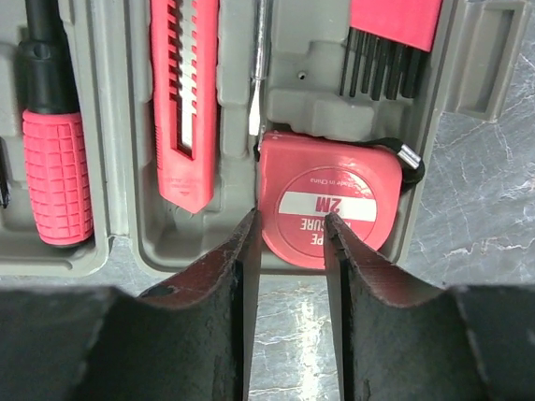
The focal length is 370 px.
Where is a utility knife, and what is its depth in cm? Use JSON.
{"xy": [182, 93], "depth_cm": 14.0}
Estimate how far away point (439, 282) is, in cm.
20.8
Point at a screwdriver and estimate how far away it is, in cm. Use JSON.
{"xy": [56, 178], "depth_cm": 13.5}
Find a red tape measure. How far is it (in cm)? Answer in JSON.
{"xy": [327, 206], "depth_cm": 15.1}
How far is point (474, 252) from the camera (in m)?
0.20
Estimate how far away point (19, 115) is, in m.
0.13
